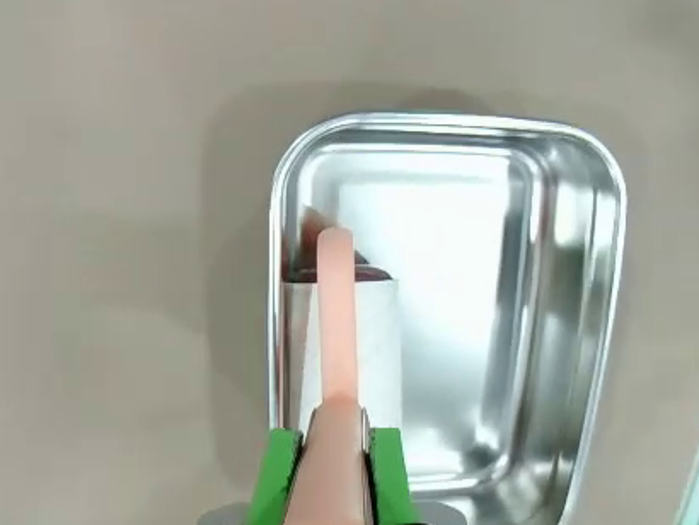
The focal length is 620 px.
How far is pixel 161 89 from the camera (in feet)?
0.766

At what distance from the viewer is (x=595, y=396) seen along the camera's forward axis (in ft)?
0.738

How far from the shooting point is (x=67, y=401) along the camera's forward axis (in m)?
0.256

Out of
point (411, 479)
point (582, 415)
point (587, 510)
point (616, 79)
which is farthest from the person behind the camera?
point (587, 510)

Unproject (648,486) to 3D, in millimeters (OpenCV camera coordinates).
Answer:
(173, 125, 311)

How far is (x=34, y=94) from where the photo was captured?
8.91 inches

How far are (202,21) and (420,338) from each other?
6.40 inches

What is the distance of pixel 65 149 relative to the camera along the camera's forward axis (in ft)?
0.765

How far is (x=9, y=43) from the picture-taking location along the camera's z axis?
21.9 centimetres

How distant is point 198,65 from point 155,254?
79 millimetres

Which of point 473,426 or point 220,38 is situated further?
point 473,426

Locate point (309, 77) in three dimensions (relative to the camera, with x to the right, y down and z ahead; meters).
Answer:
(-0.016, -0.074, 0.241)

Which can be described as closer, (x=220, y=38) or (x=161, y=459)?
(x=220, y=38)

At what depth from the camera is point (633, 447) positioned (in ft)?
0.992

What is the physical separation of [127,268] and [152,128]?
2.32 inches

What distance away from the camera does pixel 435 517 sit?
0.117 metres

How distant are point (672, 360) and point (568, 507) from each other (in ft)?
0.361
